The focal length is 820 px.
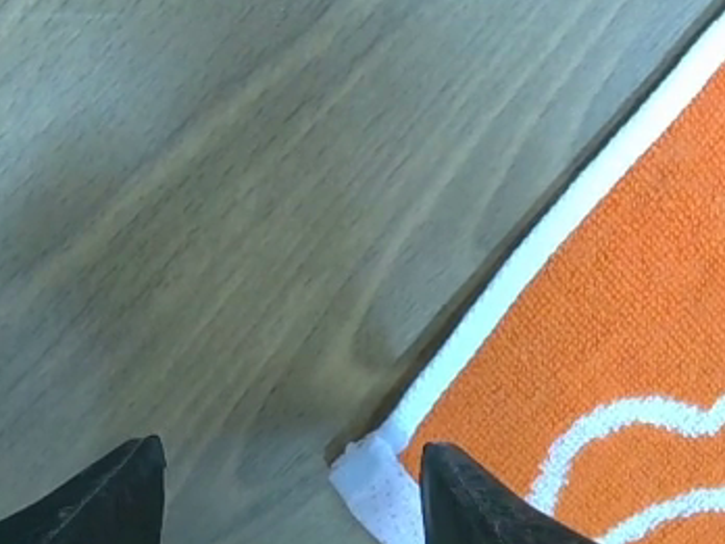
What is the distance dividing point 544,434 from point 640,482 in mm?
27

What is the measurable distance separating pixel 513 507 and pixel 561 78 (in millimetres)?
88

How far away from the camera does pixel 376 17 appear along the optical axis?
152 millimetres

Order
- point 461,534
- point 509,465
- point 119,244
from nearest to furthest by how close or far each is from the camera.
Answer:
point 461,534 → point 119,244 → point 509,465

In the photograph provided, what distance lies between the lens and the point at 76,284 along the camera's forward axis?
0.155m

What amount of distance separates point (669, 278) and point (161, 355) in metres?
0.105

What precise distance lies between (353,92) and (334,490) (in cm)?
8.1

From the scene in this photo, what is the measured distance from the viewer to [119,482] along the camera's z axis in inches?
4.64

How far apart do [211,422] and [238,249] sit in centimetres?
3.6

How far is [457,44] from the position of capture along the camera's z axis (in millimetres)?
156

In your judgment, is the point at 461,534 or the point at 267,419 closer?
the point at 461,534

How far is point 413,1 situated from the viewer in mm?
153

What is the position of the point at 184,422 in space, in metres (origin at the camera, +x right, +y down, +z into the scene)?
(-0.037, 0.031, 0.164)

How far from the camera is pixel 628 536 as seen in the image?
0.604 ft

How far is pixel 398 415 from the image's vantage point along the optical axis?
16.9 cm

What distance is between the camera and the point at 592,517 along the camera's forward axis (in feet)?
0.596

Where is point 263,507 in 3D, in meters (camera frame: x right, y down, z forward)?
(-0.021, 0.051, 0.170)

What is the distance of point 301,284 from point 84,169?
46mm

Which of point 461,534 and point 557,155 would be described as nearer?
point 461,534

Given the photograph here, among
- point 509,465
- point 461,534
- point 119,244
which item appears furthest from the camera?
point 509,465

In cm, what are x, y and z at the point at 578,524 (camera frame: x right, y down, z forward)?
(4.9, 5.7, 18.1)

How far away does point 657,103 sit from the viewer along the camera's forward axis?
0.163 metres
